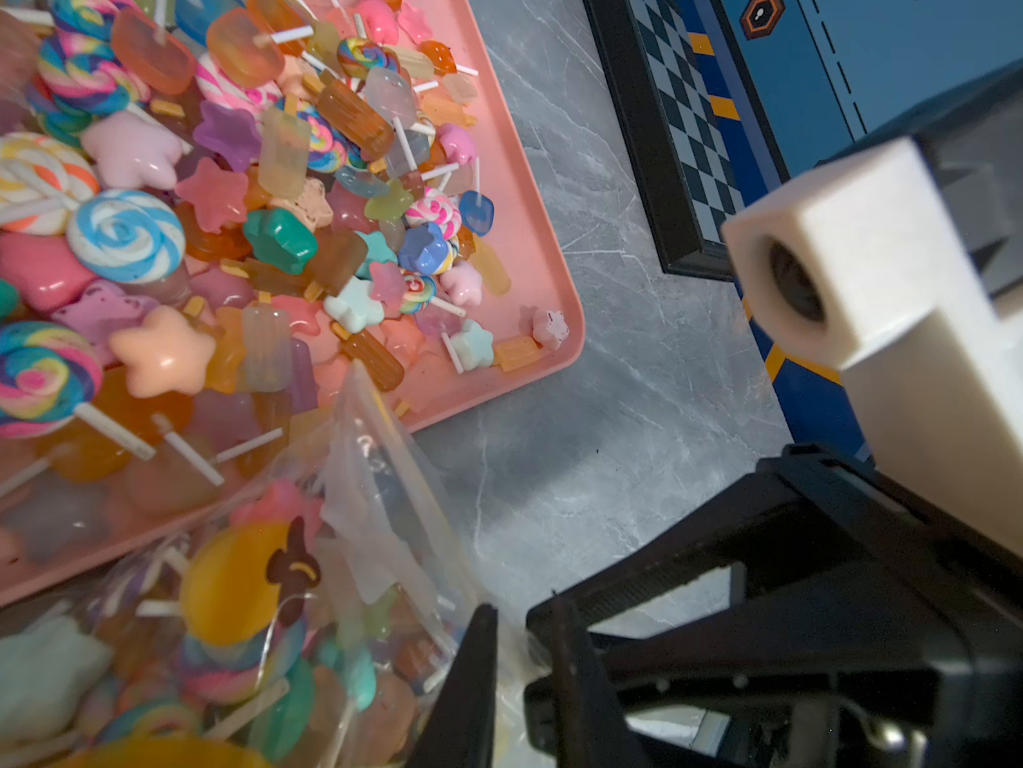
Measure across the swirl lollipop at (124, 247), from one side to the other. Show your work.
Physical span: about 2.7 cm
Edge pixels: (123, 283), (128, 190)
Apparent span = sqrt((128 - 123)^2 + (283 - 190)^2) = 93 px
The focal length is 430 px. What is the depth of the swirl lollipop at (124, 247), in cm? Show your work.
Depth = focal length * physical span / apparent span = 430 * 2.7 / 93 = 12.5 cm
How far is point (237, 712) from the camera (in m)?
0.098
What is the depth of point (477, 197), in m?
0.241
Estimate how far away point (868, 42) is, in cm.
44.2
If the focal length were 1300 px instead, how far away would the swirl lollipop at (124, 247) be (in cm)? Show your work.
Depth = focal length * physical span / apparent span = 1300 * 2.7 / 93 = 37.7 cm
